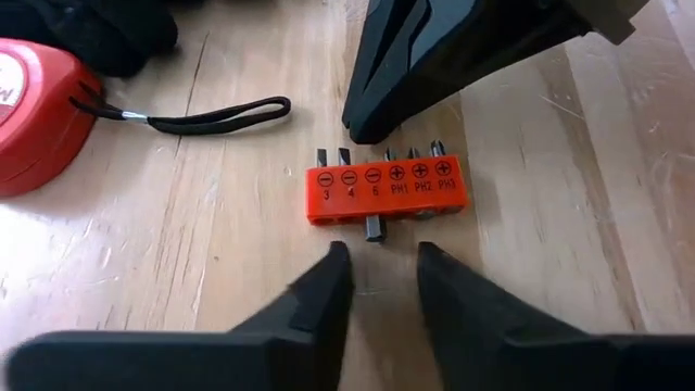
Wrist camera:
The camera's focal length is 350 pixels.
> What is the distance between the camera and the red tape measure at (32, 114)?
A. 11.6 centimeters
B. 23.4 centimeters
A.
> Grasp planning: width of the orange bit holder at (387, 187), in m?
0.018 meters
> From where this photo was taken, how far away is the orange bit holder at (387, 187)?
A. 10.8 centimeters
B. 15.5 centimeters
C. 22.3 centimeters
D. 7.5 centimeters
A.
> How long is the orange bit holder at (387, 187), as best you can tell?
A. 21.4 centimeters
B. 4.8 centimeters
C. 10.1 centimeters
B.
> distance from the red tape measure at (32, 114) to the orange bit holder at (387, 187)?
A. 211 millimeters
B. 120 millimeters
B.
